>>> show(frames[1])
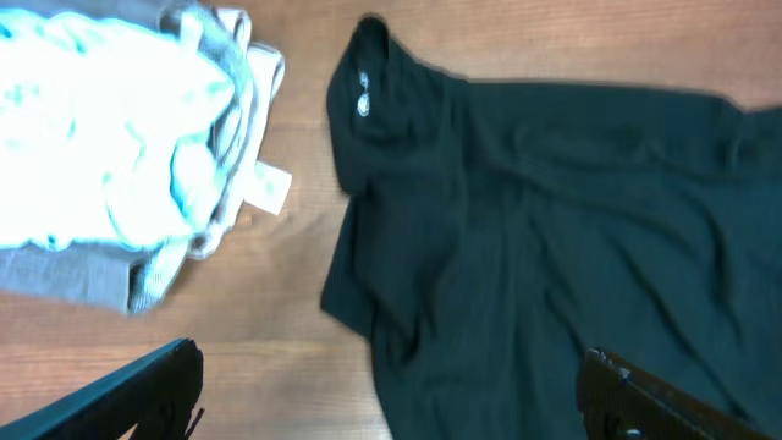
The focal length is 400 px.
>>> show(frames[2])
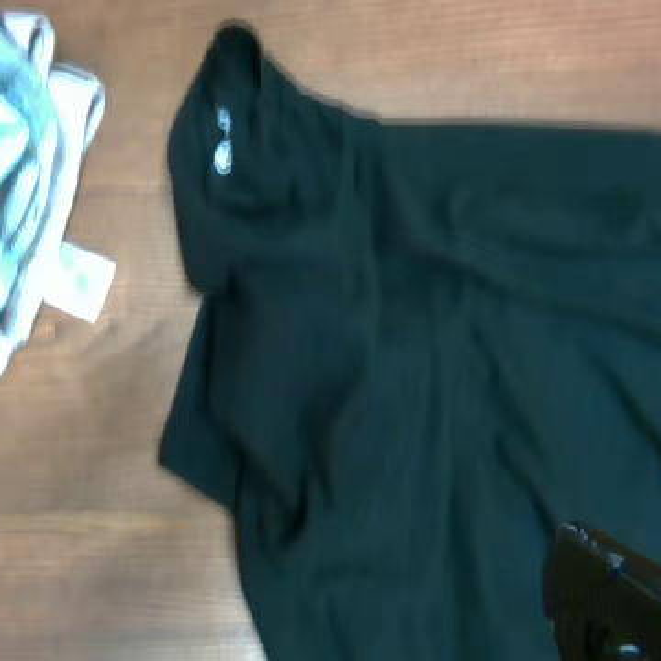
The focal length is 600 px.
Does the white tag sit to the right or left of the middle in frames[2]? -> left
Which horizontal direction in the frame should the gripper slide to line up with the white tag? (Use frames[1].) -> left
